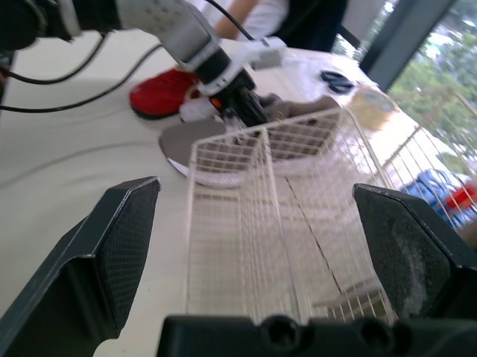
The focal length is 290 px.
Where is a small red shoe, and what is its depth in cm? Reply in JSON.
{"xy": [158, 98], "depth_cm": 41.4}
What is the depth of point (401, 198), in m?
0.078
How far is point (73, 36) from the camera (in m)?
0.295
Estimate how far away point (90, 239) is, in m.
0.061
